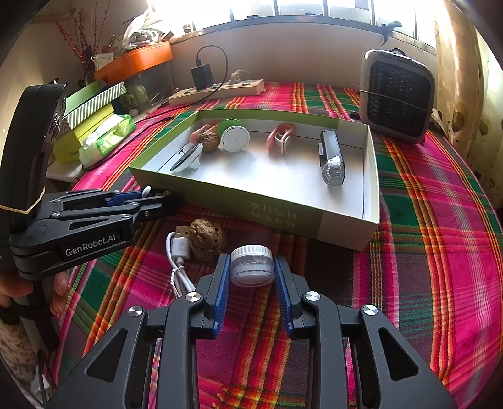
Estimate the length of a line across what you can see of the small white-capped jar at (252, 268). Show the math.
Physical size ≈ 2.6 cm
Endpoints: (251, 244), (253, 287)
Apparent size = sqrt((253 - 251)^2 + (287 - 244)^2) = 43 px
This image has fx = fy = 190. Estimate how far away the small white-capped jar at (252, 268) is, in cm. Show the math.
Depth = focal length * physical size / apparent size = 190 * 2.6 / 43 = 11.5 cm
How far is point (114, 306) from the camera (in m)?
0.119
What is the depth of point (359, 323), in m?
0.060
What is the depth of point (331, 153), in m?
0.162
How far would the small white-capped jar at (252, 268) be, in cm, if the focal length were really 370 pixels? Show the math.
Depth = focal length * physical size / apparent size = 370 * 2.6 / 43 = 22.4 cm
